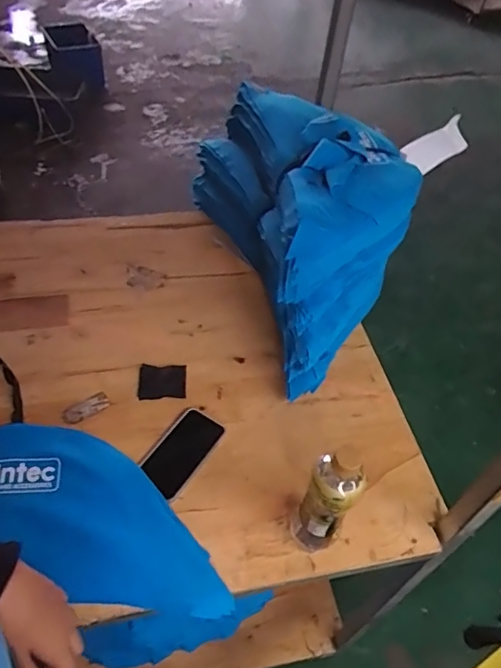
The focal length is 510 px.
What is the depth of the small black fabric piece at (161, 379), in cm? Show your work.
Opposite edges: (137, 382), (186, 382)
Actual span parallel to the image plane ≈ 8.0 cm
Span in the image = 186 - 137 = 49 px
Depth = focal length × actual span / span in the image = 510 × 8.0 / 49 = 83.3 cm
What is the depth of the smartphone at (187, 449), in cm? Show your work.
Opposite edges: (208, 416), (154, 485)
Actual span parallel to the image plane ≈ 13.0 cm
Span in the image = √((208 - 154)² + (485 - 416)²) = 88 px
Depth = focal length × actual span / span in the image = 510 × 13.0 / 88 = 75.3 cm
